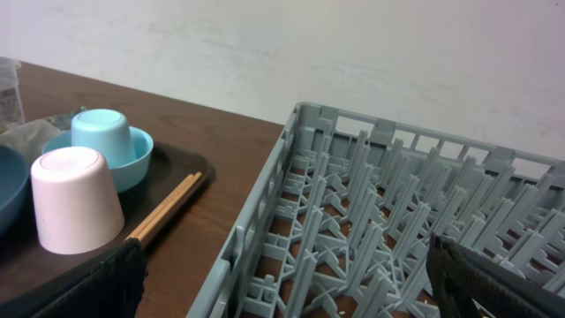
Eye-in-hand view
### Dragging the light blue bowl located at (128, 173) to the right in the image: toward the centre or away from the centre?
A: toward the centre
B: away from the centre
A

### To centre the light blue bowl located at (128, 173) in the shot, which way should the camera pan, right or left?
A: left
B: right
A

